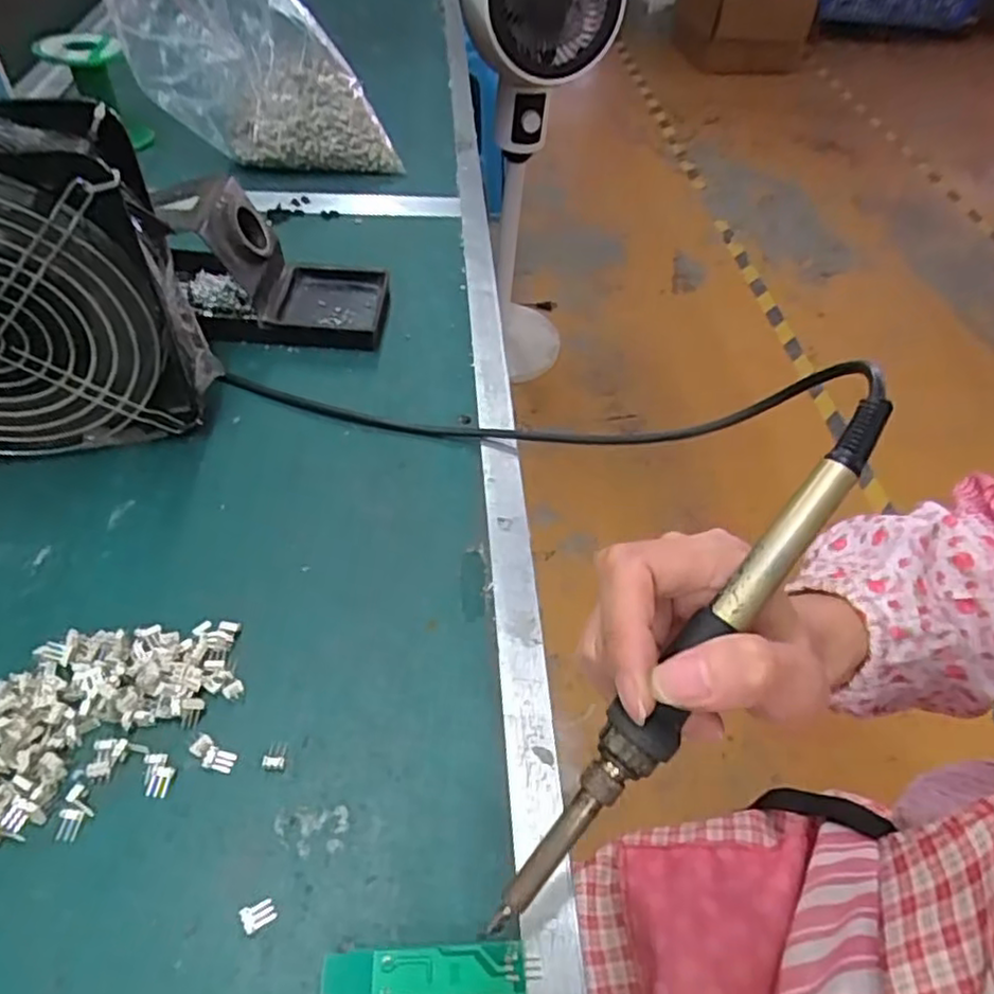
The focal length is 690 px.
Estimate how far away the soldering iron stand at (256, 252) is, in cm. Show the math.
Edge pixels: (175, 273), (386, 273)
Actual span ≈ 12.9 cm
Span in the image = 386 − 175 = 211 px
Depth = focal length × actual span ÷ span in the image = 690 × 12.9 ÷ 211 = 42.2 cm
